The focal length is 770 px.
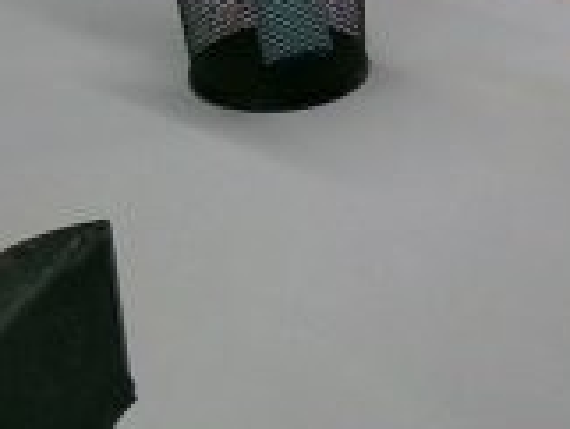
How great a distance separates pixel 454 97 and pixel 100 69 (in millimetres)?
170

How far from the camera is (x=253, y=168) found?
29.5 centimetres

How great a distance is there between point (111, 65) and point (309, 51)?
0.113 m

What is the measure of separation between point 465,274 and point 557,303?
0.029 meters

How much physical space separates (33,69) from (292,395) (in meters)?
0.251

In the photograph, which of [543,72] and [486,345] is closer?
[486,345]

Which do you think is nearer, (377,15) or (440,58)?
(440,58)

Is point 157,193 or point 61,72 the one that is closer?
point 157,193

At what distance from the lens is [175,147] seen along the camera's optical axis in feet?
1.028

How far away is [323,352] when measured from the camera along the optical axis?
0.690ft

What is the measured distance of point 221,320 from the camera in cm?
22.6

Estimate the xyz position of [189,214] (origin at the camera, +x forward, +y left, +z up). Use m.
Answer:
(0.273, 0.031, 0.000)

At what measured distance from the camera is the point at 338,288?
23.2 centimetres

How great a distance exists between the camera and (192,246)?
257 millimetres

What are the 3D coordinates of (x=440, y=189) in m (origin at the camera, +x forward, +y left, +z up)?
(0.270, -0.056, 0.009)

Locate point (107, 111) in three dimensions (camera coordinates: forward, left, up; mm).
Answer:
(344, 74, 44)

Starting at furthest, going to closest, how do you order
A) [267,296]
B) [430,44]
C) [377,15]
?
[377,15], [430,44], [267,296]

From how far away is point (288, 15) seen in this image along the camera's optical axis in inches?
12.19

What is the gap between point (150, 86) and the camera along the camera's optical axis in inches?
14.22

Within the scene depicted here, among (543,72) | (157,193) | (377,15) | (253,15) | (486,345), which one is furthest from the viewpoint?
(377,15)

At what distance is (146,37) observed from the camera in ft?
1.347

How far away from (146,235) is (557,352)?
13.8 cm

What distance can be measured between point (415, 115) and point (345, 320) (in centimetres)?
12.7
